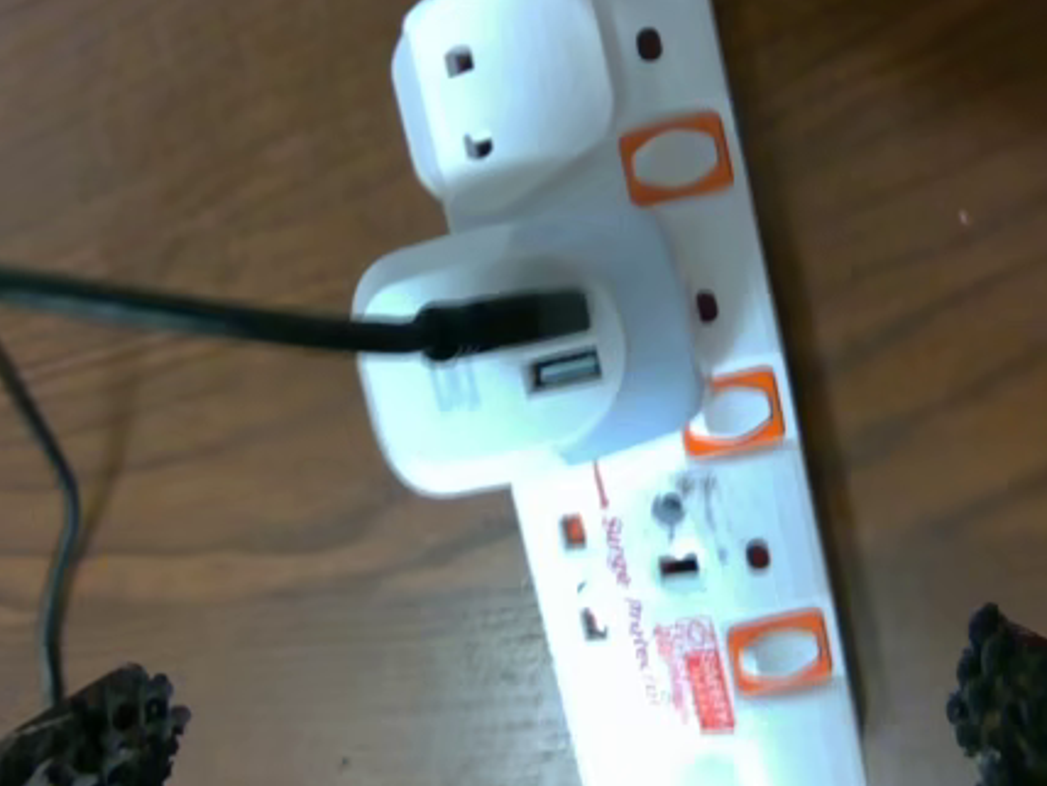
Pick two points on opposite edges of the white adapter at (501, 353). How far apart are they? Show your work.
Physical span ≈ 6.6 cm
Endpoints: (364, 390), (688, 304)
Span in the image = √((688 - 364)² + (390 - 304)²) = 335 px
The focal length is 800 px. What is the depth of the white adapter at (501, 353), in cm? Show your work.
Distance = focal length · physical span / span in the image = 800 · 6.6 / 335 = 15.8 cm
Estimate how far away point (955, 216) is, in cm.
17.1
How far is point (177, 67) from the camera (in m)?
0.229
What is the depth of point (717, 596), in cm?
17.5
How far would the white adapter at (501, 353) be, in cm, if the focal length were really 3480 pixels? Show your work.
Distance = focal length · physical span / span in the image = 3480 · 6.6 / 335 = 68.6 cm
